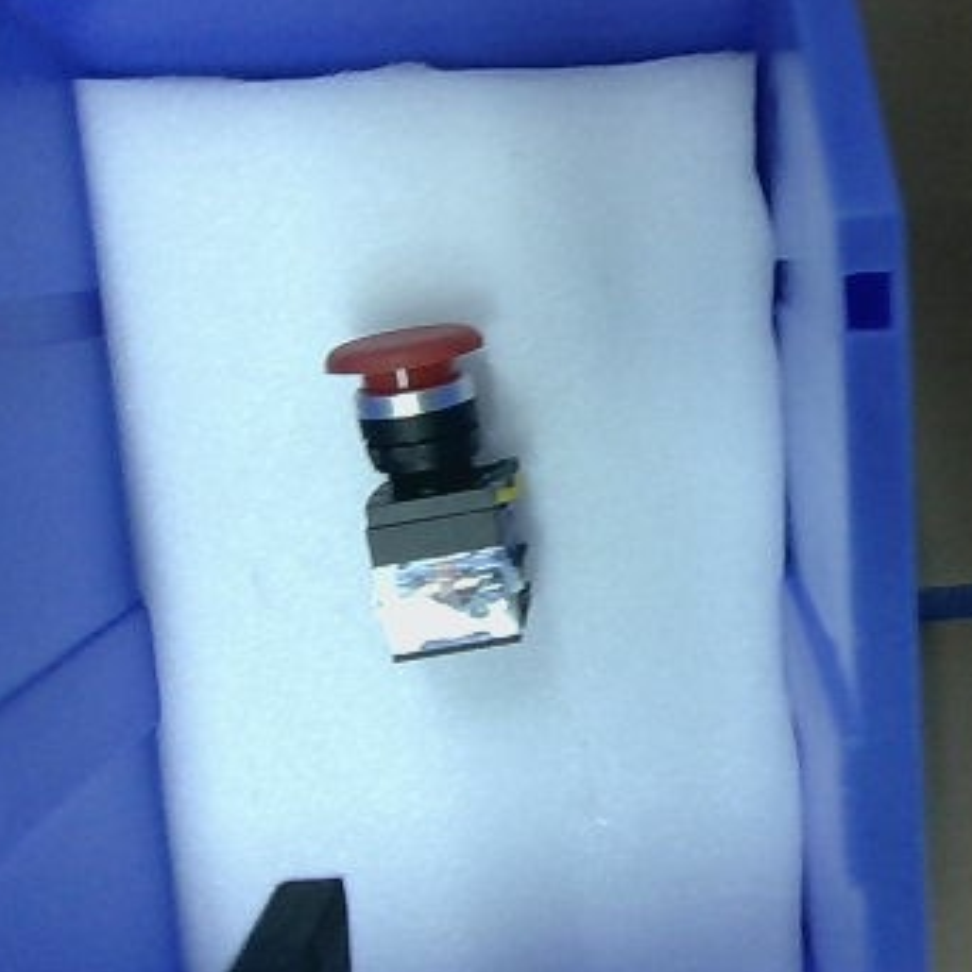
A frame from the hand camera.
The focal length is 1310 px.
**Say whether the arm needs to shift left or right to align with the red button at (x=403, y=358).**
left

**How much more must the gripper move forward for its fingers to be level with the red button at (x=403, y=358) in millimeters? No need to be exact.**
149 mm

